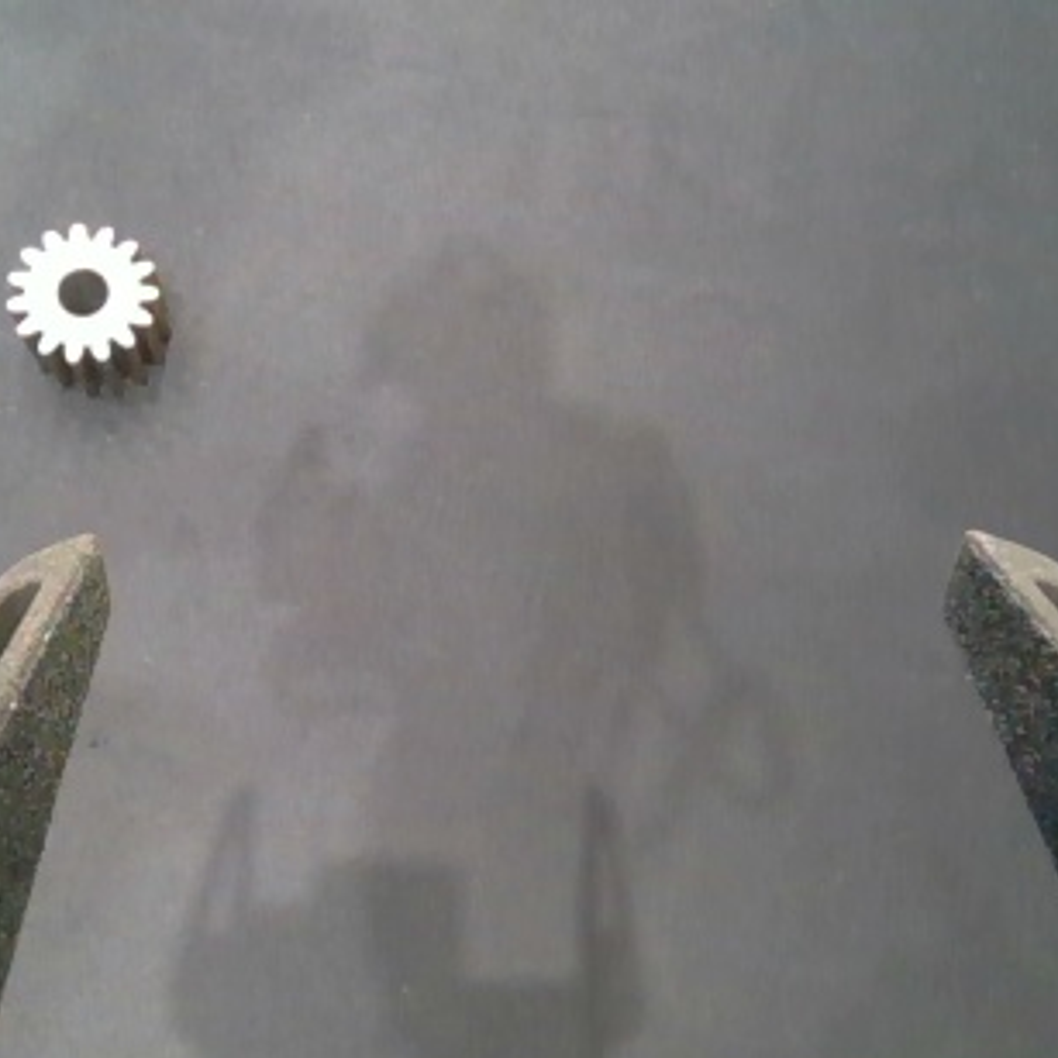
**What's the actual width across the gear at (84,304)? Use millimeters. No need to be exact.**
41

